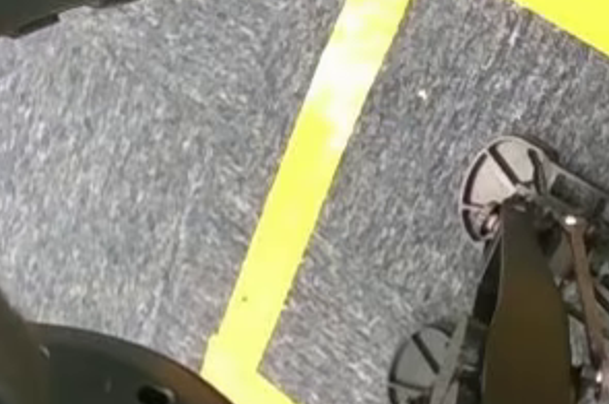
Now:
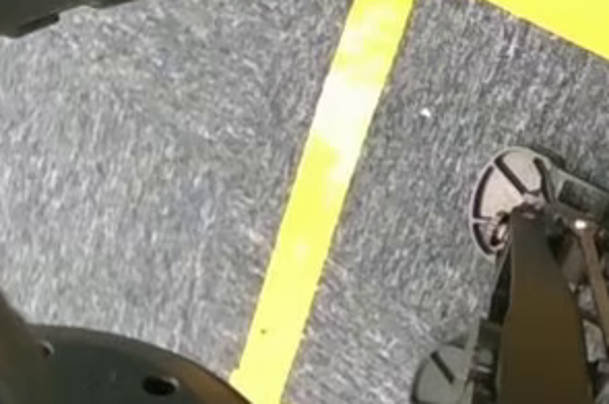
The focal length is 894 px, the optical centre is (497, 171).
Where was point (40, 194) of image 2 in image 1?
[26, 145]
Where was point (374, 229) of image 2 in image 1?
[363, 207]
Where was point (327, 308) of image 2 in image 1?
[310, 281]
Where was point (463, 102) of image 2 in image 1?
[460, 86]
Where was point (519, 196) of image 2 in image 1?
[511, 187]
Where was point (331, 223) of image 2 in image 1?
[319, 197]
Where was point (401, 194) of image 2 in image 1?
[392, 174]
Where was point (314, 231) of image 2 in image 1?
[302, 204]
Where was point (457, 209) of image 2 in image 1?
[447, 193]
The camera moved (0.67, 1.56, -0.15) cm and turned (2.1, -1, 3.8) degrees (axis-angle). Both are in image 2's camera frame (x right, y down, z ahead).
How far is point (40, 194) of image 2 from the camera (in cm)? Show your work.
In image 1: (26, 145)
Lens distortion: small
Corrected for the turn = (26, 145) rotated by (-2.1, 1, -3.8) degrees = (46, 208)
Parallax in y = 208 - 194 = 14 px
Pixels from centre = 208 - 171 = 37 px
Depth = (focal length * move down - pixels from centre * move ahead) / parallax = (894 * 1.56 - 37 * (-0.15)) / 14 = (1394.64 - (-5.55)) / 14 = 1400.19 / 14 = 100.0 cm
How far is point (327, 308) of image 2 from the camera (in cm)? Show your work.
In image 1: (310, 281)
Lens distortion: small
Corrected for the turn = (310, 281) rotated by (-2.1, 1, -3.8) degrees = (334, 326)
Parallax in y = 326 - 308 = 18 px
Pixels from centre = 326 - 171 = 155 px
Depth = (focal length * move down - pixels from centre * move ahead) / parallax = (894 * 1.56 - 155 * (-0.15)) / 18 = (1394.64 - (-23.25)) / 18 = 1417.89 / 18 = 78.8 cm
